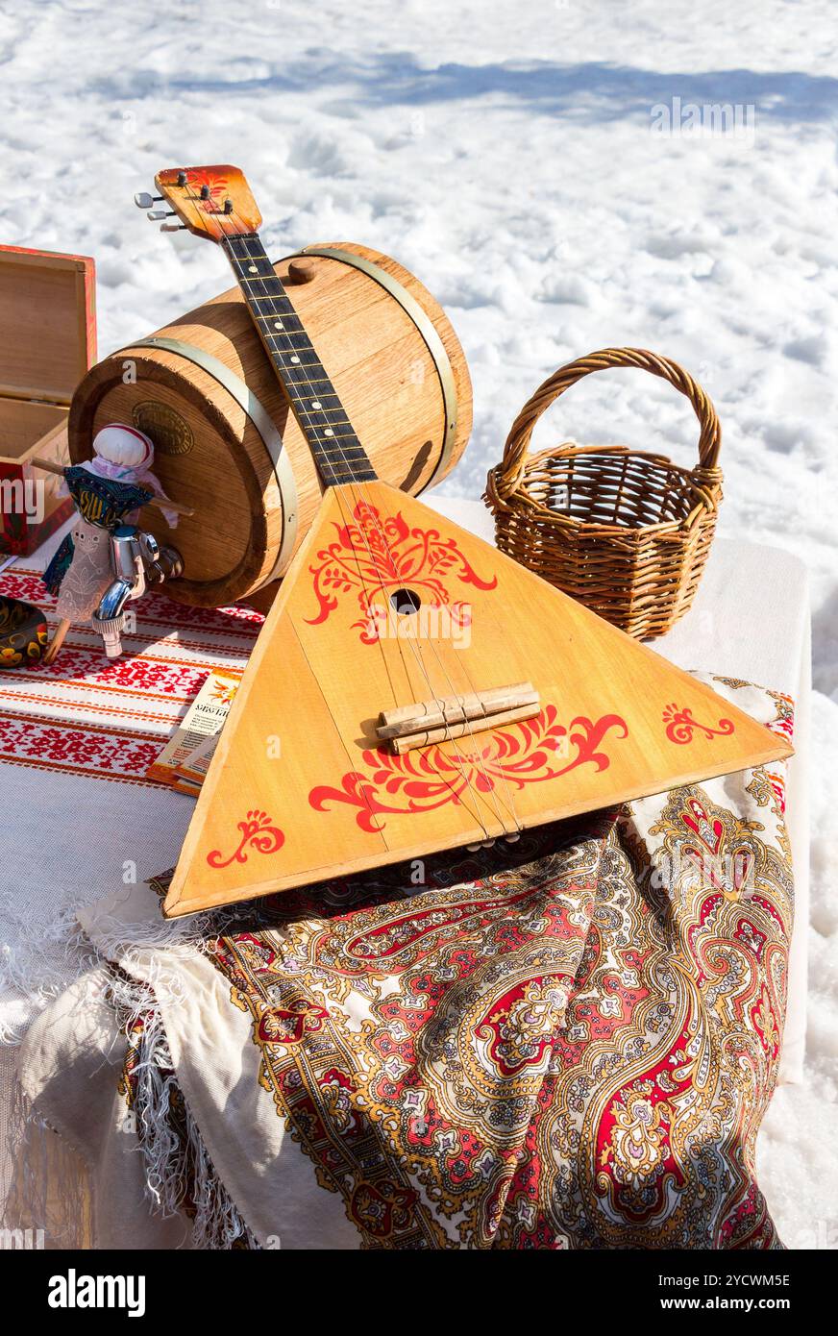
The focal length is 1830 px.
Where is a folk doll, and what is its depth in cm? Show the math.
Location: (95, 521)
Endpoints: (47, 660), (135, 428)
Apparent span = √((135 - 47)² + (660 - 428)²) = 248 px
Real span ≈ 23.2 cm
Distance from the camera = focal length · real span / apparent span = 1830 · 23.2 / 248 = 171.2 cm
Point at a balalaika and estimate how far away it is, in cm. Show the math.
Location: (413, 664)
Endpoints: (157, 178), (515, 835)
Apparent span = √((515 - 157)² + (835 - 178)²) = 748 px
Real span ≈ 61.2 cm
Distance from the camera = focal length · real span / apparent span = 1830 · 61.2 / 748 = 149.7 cm
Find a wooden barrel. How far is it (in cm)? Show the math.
Location: (258, 427)
Endpoints: (142, 514), (447, 318)
Apparent span = √((447 - 142)² + (514 - 318)²) = 363 px
Real span ≈ 35.0 cm
Distance from the camera = focal length · real span / apparent span = 1830 · 35.0 / 363 = 176.4 cm
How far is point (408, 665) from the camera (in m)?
1.504
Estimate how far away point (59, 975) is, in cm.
143.2
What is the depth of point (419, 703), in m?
1.480
